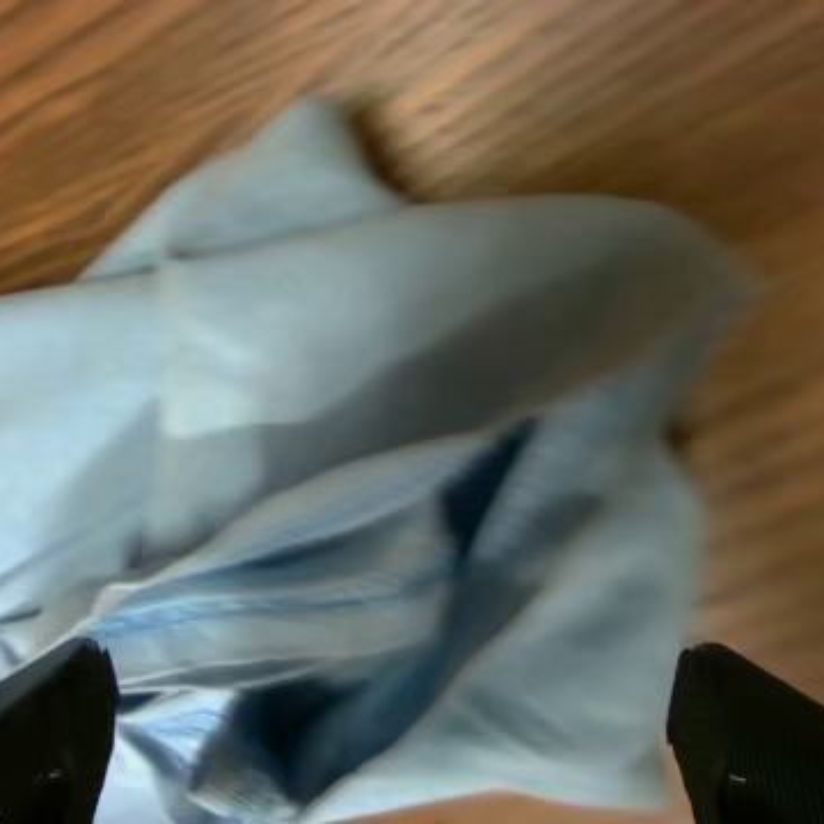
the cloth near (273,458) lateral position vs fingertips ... 26 millimetres to the left
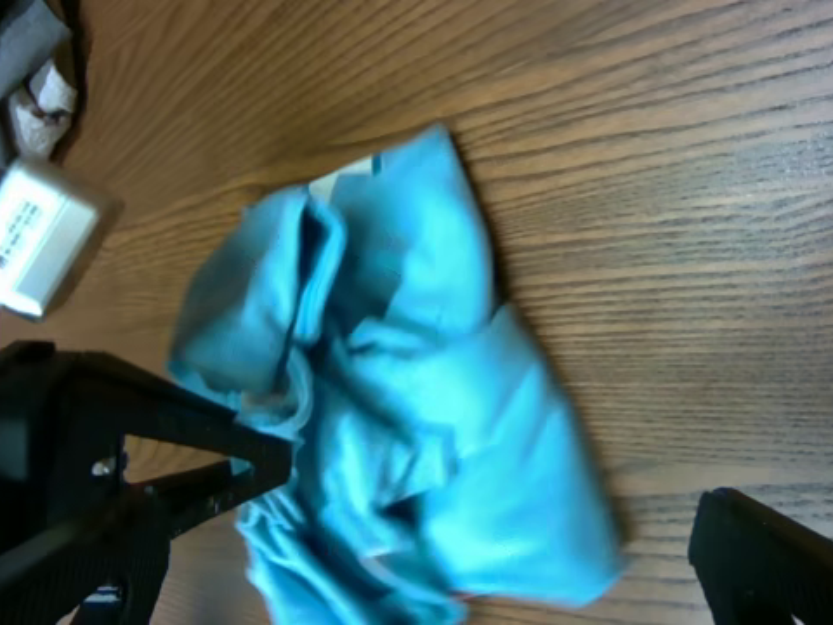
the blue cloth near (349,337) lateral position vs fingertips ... 39 millimetres to the left
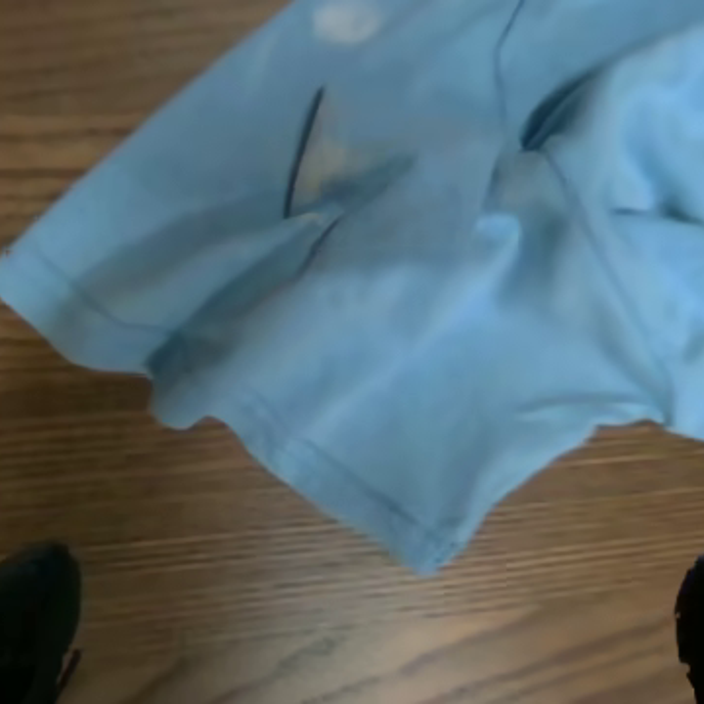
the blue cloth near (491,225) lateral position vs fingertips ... 32 millimetres to the right
